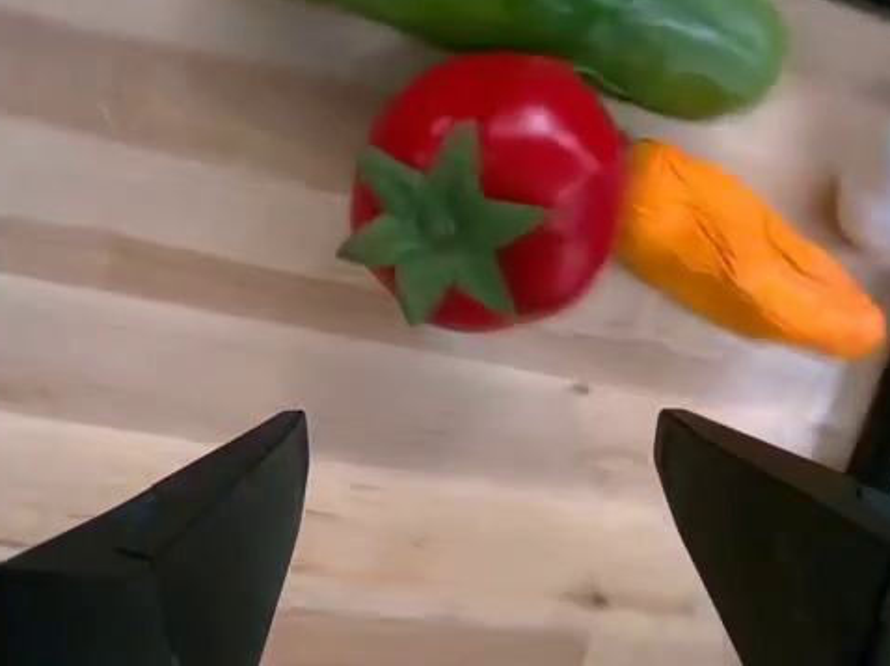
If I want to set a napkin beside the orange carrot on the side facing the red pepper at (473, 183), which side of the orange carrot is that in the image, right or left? left
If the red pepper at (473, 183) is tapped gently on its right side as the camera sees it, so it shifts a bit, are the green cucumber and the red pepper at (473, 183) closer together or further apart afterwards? further apart
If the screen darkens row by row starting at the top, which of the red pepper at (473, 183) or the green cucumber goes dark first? the green cucumber
